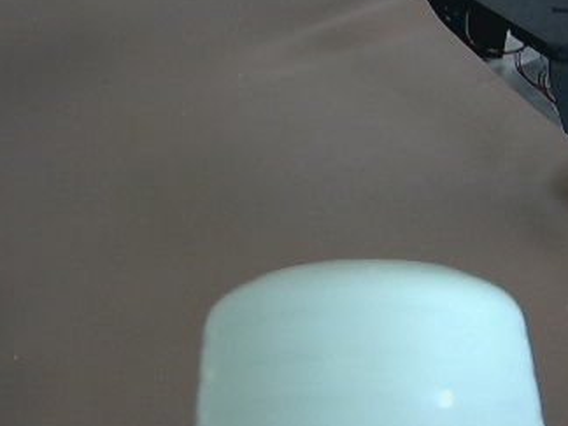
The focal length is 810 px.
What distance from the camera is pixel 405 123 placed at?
676 mm

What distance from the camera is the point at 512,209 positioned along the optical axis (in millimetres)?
598

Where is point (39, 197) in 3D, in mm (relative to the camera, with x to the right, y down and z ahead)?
(-191, -13, 638)

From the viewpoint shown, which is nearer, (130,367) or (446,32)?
(130,367)

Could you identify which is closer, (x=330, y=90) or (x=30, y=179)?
(x=30, y=179)

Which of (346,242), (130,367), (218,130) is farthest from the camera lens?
(218,130)

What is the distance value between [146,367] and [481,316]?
426 millimetres

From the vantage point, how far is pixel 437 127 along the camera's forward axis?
0.669 metres

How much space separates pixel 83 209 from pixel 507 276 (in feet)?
1.043

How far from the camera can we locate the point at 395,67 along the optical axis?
2.408ft

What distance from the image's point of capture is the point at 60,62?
772mm

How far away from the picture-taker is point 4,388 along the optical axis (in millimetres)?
515

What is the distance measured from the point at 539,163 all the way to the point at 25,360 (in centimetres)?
40.1

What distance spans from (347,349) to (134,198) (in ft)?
1.752

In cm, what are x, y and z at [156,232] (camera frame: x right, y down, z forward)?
(-9.4, 1.4, 60.3)

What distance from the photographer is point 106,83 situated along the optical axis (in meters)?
0.742

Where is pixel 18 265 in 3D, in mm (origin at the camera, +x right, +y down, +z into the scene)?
(-190, 37, 588)

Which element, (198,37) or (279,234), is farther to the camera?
(198,37)

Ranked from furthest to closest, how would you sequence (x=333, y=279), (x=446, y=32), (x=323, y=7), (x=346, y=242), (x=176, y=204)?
(x=323, y=7)
(x=446, y=32)
(x=176, y=204)
(x=346, y=242)
(x=333, y=279)

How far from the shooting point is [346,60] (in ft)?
2.455

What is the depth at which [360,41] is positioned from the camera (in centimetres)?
76.8

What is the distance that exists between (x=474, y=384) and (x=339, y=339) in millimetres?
19

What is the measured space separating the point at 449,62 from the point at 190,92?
0.239 m
